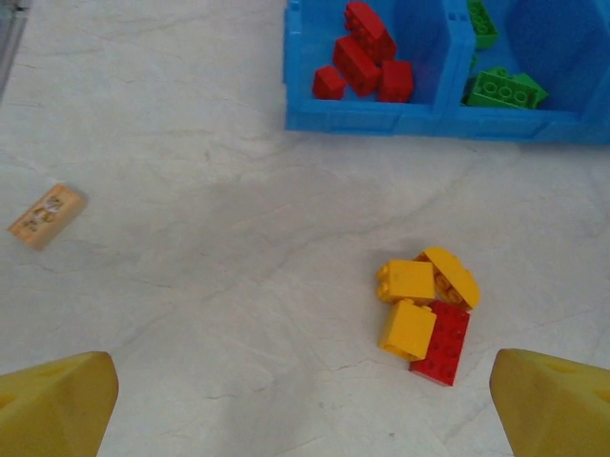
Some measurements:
Would a small leftward shift of the gripper, as seen by the wrist camera, take it toward or away from the yellow lego located at (407, 333)? Answer in JSON.
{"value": "away from"}
To reach the red lego located at (439, 366) from the image centre, should the gripper move towards or away from the image's left edge? Answer in JSON.
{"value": "away from"}
